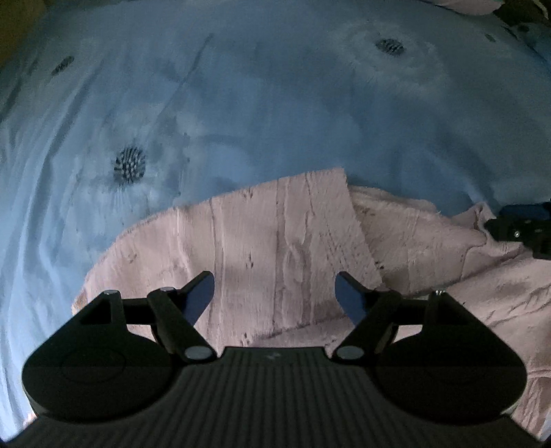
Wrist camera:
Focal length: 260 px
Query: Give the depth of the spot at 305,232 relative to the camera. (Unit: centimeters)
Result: 19.4
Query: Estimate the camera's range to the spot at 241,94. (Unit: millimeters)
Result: 239
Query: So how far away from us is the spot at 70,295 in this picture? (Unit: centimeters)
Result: 18.7
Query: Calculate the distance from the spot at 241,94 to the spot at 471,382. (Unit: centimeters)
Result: 27.2
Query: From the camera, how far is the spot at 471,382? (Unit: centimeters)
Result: 4.1
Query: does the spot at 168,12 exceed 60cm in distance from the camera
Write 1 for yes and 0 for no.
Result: 0
